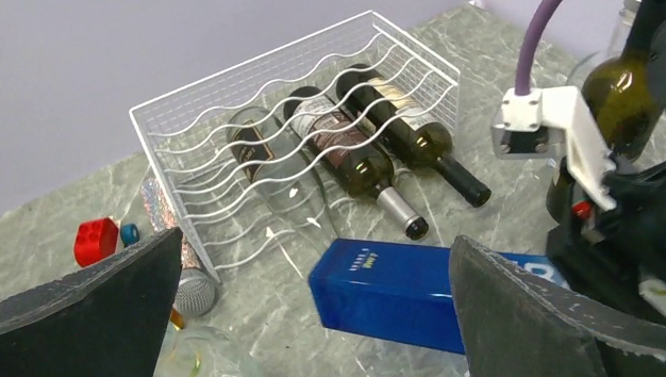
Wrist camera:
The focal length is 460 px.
(1) please estimate depth for point <405, 87>
Solution: 705 mm
(2) Estimate the distance from the camera to point <371, 244>.
Solution: 394 mm
(3) which is nearer, point <582, 37> or point <643, 63>
Solution: Point <643, 63>
(4) between point <281, 313> and point <26, 203> which is further from camera
Solution: Point <26, 203>
(5) Now find how far point <405, 87> is from point <643, 63>.
Solution: 345 mm
